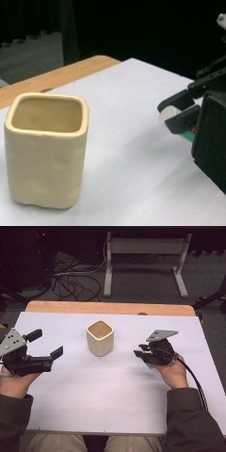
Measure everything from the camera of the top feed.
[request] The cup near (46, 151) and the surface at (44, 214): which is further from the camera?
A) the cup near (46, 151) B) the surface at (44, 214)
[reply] B)
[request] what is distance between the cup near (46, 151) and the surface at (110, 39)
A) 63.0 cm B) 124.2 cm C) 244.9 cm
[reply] B)
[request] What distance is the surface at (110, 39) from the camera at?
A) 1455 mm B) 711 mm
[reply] A)
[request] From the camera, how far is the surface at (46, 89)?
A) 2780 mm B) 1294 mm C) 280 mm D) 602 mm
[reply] D)
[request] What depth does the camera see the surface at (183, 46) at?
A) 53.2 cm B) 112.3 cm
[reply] B)
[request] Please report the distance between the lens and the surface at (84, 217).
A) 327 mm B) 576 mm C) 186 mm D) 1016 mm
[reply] A)
